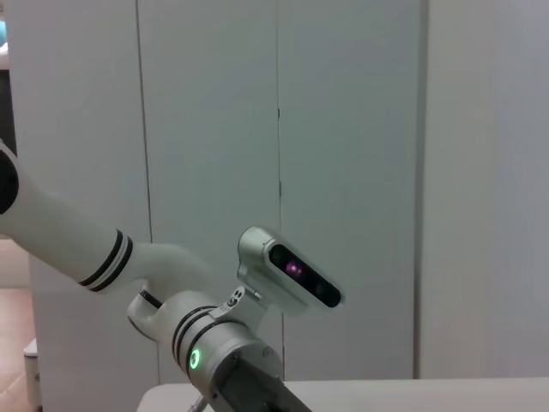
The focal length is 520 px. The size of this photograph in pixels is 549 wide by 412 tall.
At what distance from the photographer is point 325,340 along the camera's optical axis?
1395 millimetres

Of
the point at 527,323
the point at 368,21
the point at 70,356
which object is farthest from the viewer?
the point at 70,356

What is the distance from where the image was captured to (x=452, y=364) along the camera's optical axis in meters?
1.110

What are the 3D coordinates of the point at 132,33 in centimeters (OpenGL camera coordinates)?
(-37.2, 43.9, -132.1)

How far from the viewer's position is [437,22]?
1.125 meters

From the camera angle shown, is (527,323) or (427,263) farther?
(427,263)

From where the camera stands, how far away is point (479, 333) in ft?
3.136

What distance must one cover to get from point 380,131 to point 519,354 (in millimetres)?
643

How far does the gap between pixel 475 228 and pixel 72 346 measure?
3.925 ft

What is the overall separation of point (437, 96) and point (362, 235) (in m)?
0.387

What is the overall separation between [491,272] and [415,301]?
50.0 centimetres

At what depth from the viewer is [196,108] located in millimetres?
1337

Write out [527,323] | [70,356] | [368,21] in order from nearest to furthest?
1. [527,323]
2. [368,21]
3. [70,356]

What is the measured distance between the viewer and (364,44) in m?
1.255

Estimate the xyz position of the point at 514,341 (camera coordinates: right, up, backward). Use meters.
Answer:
(0.366, -0.208, -0.819)

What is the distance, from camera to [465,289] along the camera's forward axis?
1.018 metres

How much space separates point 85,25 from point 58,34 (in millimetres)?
75

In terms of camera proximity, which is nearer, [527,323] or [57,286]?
[527,323]

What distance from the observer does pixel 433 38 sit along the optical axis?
116.4cm

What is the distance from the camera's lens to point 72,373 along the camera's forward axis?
1581 mm

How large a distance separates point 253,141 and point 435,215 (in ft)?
1.586

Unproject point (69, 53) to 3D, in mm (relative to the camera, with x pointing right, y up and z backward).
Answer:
(-541, 395, -1344)
